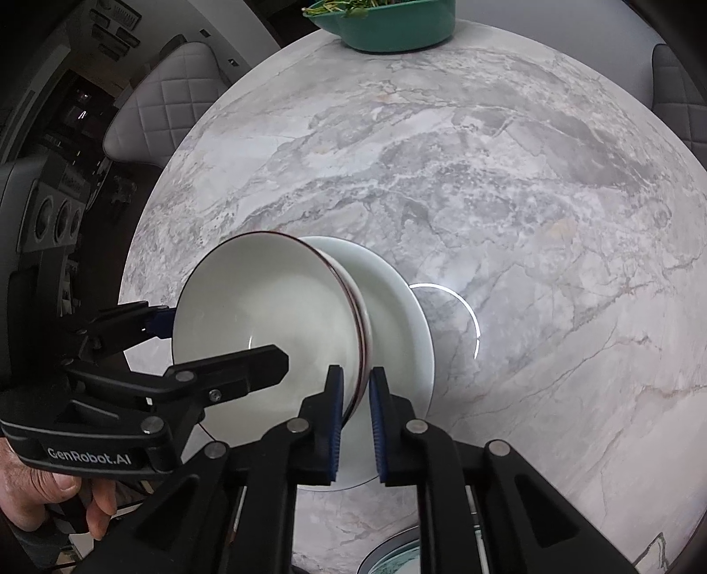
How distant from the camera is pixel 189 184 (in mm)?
319

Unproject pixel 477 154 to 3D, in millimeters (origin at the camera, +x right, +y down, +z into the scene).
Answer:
(109, -135, 198)

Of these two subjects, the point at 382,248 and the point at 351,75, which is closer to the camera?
the point at 382,248

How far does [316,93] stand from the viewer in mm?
273

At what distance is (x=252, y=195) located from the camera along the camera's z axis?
26.7 cm

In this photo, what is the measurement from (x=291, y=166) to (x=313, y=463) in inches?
10.85

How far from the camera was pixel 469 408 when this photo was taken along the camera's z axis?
0.173 m

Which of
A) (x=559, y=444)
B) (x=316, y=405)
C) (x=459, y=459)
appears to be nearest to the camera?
(x=459, y=459)

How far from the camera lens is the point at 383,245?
0.212 m

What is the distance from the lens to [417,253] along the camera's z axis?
202mm

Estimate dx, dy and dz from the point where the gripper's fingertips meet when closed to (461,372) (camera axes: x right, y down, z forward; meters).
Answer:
(0.074, 0.011, 0.050)

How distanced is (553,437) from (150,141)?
107.9 centimetres

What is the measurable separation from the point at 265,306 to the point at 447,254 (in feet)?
0.449

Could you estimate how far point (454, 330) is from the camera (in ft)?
0.608

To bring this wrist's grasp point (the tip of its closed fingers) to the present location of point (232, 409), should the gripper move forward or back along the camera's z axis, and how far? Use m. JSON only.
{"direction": "forward", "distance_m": 0.029}

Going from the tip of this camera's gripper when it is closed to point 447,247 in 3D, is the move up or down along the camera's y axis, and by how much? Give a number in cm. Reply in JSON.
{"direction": "up", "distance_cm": 8.1}

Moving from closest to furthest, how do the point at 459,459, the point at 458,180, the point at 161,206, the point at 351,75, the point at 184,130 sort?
the point at 459,459 → the point at 458,180 → the point at 351,75 → the point at 161,206 → the point at 184,130

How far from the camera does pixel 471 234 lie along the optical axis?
191 millimetres

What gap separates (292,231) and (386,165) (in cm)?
10.6

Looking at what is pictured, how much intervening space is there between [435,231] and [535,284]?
0.088 meters

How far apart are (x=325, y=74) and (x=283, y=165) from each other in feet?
0.580

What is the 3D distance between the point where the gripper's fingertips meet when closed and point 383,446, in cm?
5.4

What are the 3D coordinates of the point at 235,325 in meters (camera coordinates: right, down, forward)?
(-0.083, 0.014, 0.176)

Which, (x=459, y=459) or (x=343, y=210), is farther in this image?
(x=343, y=210)

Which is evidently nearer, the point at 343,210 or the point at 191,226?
the point at 343,210

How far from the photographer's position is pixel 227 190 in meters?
0.284

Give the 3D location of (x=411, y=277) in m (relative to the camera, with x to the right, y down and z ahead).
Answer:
(0.042, -0.022, 0.201)
